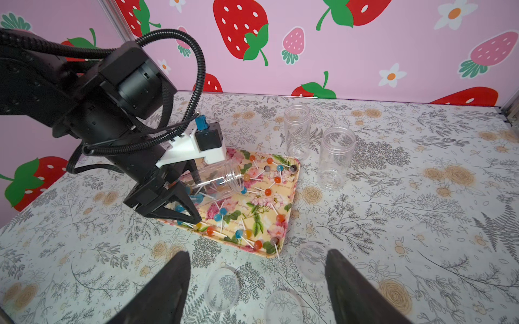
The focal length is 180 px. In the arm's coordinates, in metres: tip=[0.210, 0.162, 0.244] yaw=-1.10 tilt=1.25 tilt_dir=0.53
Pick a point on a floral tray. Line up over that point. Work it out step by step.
Floral tray: at (295, 179)
Going straight down, the gripper lands at: (283, 319)
Error right in the picture ~ 0.049 m
Error up in the picture ~ 0.220 m
Picture right, in the arm's axes = (cos(yaw), sin(yaw)) = (cos(-1.10), sin(-1.10)) = (0.454, -0.891)
Picture up, in the arm's axes = (-sin(yaw), cos(yaw)) = (0.891, 0.454)
Move = error right * picture right + error up * picture up = 0.049 * (0.454, -0.891) + 0.220 * (0.891, 0.454) = (0.218, 0.056) m
Target = tip + move = (0.210, 0.162) + (0.218, 0.056) = (0.428, 0.218) m
Distance to move = sqrt(0.218**2 + 0.056**2) = 0.225 m
Already lined up (within 0.02 m)? 0.225 >= 0.02, so no
